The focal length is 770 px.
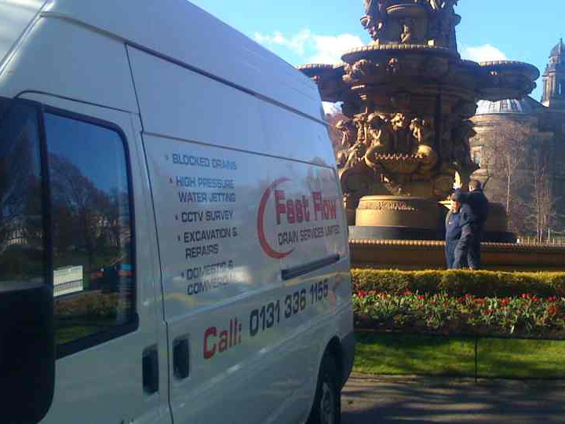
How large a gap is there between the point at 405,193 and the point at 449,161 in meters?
1.33

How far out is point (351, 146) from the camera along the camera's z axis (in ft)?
66.9

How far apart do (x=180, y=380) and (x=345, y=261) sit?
371 cm

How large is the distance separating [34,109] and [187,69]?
1394mm

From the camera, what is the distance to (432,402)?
7.86 meters

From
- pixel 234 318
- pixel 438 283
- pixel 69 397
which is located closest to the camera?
pixel 69 397

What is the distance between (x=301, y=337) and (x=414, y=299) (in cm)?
530

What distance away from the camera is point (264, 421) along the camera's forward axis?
451 centimetres

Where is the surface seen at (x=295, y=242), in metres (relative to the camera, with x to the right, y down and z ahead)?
(0.09, 0.21, 5.31)

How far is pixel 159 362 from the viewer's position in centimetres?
325

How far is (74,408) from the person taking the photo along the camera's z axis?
2708 millimetres

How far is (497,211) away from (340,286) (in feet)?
38.1

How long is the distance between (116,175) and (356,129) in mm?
17105

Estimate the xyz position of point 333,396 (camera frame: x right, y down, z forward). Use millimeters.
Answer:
(421, 1513, 6276)

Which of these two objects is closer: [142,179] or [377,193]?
[142,179]

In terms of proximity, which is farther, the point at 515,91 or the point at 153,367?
the point at 515,91

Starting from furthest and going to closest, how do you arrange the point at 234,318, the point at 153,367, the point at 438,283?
the point at 438,283, the point at 234,318, the point at 153,367

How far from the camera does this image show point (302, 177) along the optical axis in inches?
226

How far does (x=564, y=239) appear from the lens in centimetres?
6971

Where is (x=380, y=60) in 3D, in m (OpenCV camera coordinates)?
(2.26, -3.49, 17.69)

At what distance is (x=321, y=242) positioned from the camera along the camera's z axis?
20.0 feet

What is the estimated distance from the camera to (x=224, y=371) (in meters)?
3.89

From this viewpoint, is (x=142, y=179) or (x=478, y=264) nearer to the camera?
(x=142, y=179)
